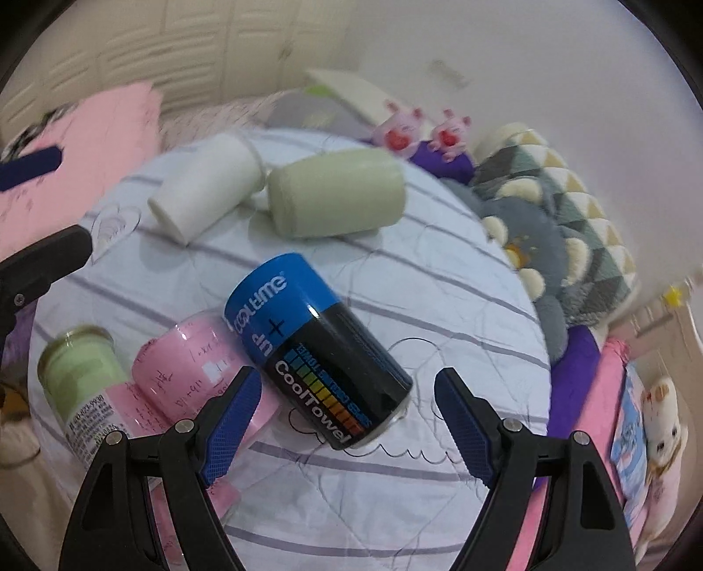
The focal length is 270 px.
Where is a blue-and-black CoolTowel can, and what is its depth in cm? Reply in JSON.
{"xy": [321, 356], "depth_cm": 13.2}
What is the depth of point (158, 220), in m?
0.180
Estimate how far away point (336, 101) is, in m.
0.962
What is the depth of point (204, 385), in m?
0.111
